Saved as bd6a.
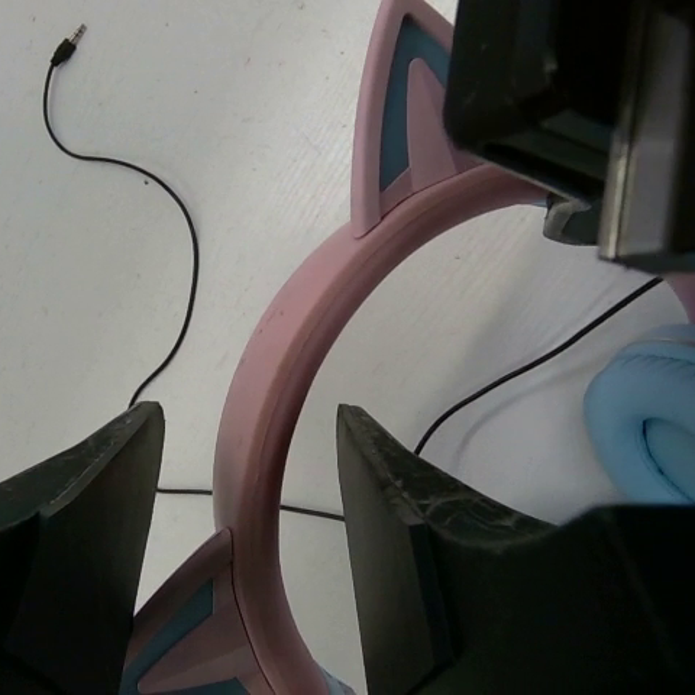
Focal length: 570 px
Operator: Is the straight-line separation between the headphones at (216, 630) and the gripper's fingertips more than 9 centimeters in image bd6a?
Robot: nope
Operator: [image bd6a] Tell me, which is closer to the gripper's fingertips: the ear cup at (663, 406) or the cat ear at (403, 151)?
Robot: the cat ear
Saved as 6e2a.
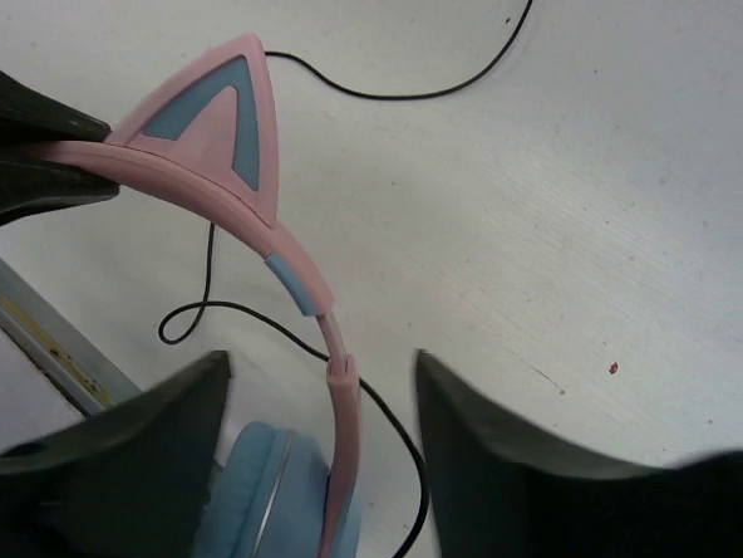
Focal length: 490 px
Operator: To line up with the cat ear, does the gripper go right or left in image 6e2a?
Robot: left
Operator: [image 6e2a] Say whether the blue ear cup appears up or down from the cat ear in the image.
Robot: down
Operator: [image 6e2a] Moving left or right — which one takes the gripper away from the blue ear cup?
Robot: right
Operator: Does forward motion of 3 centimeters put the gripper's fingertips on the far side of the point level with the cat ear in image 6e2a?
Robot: nope
